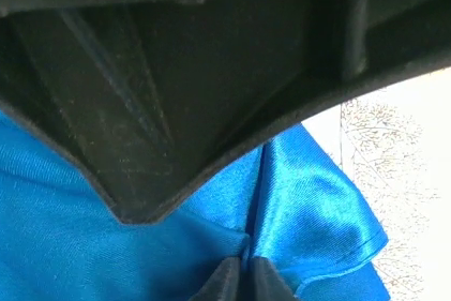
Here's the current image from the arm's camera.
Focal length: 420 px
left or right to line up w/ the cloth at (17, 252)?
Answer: Left
